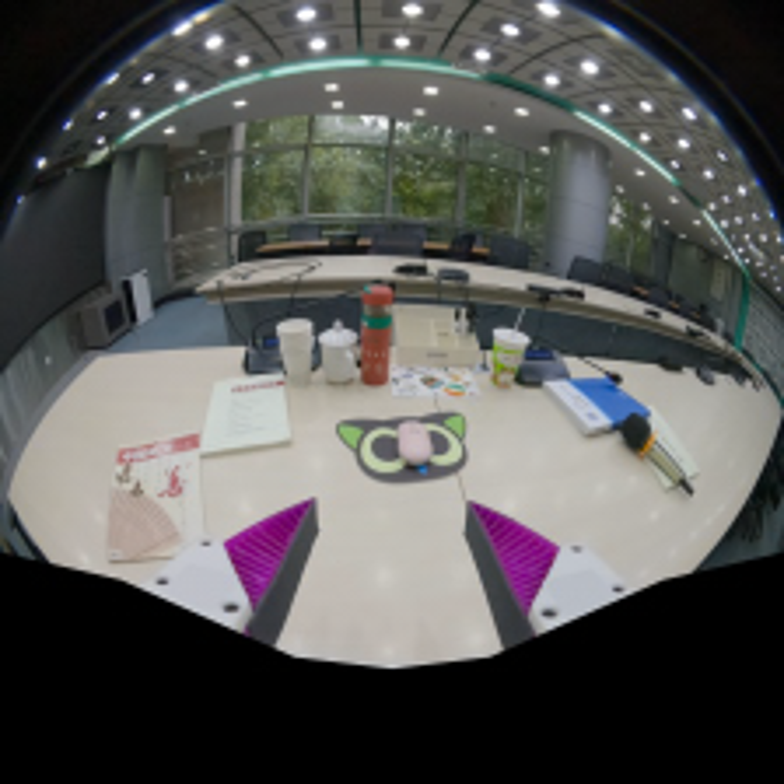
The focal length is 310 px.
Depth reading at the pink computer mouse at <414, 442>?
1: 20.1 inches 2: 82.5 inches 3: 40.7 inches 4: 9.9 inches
1

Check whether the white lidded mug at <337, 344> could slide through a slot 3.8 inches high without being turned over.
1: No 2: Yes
1

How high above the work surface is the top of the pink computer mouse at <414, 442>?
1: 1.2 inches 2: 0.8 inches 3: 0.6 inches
1

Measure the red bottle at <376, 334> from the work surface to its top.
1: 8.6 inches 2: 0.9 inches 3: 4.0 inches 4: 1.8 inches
1

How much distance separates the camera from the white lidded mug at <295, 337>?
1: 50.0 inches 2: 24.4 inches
2

